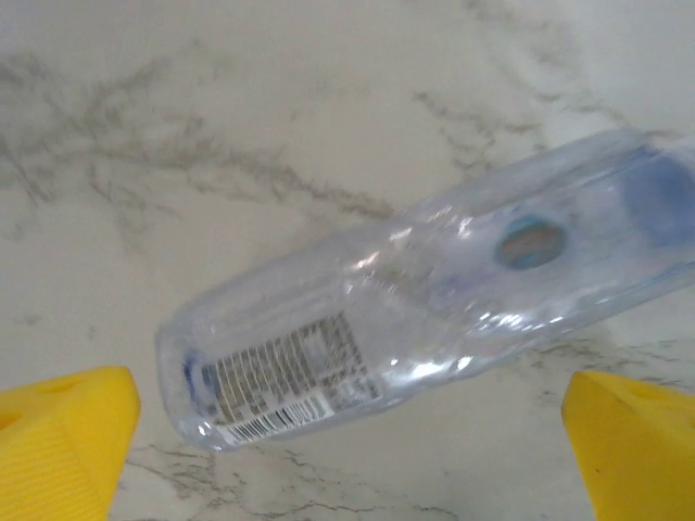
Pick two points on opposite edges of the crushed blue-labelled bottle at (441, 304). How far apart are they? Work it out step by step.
Physical size ≈ 6.6 cm
Edge pixels: (404, 212), (470, 375)
Size in pixels = sqrt((470 - 404)^2 + (375 - 212)^2) = 176 px
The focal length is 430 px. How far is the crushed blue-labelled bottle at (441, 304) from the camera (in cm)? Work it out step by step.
Depth = focal length * physical size / size in pixels = 430 * 6.6 / 176 = 16.1 cm
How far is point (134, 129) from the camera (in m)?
0.17
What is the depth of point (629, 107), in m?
0.17
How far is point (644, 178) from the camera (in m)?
0.15
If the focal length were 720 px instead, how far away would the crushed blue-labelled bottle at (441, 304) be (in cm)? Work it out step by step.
Depth = focal length * physical size / size in pixels = 720 * 6.6 / 176 = 27.0 cm
